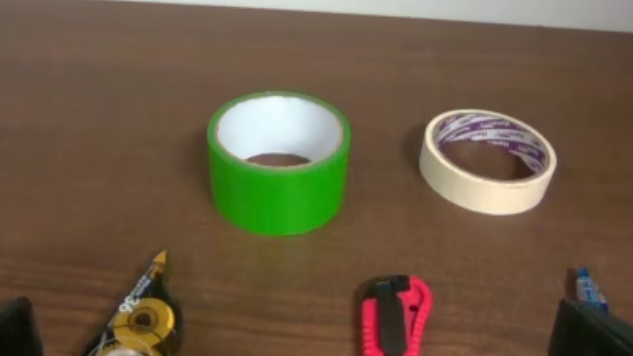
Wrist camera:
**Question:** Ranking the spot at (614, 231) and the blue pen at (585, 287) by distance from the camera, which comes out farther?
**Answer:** spot at (614, 231)

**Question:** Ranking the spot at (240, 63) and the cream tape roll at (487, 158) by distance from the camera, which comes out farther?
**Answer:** spot at (240, 63)

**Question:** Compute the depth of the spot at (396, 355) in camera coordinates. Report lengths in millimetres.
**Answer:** 268

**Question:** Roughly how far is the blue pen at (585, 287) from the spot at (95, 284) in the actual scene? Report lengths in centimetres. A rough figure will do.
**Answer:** 27

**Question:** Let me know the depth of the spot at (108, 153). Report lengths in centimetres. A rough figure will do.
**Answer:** 39

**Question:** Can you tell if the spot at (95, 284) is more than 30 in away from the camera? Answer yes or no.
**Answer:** No.

